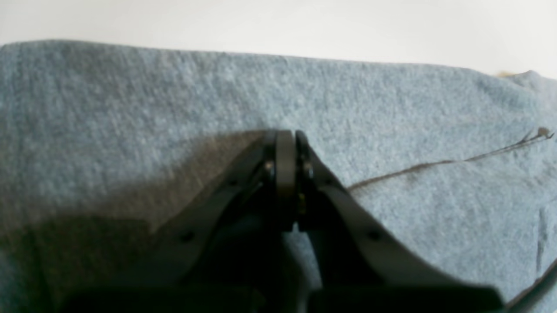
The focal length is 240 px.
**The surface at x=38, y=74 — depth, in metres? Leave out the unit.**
0.094

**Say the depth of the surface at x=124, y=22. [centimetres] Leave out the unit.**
10.1

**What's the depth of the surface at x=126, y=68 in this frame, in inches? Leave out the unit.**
4.0

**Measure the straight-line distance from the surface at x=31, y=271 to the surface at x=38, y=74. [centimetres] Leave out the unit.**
7.9

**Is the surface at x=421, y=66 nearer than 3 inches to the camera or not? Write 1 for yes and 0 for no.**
0

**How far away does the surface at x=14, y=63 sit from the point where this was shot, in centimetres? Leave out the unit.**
9.1

